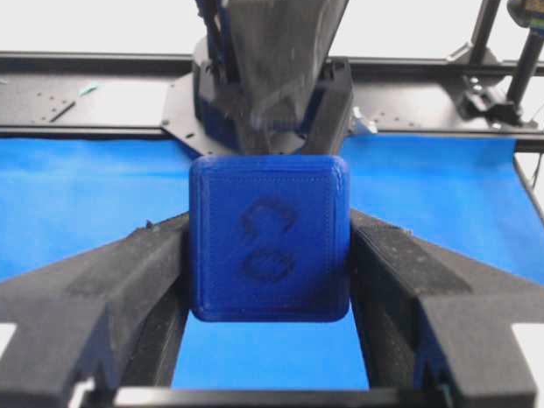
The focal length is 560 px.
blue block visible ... yes
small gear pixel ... not visible
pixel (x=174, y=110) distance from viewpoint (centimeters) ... 65.9
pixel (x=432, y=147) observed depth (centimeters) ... 64.3
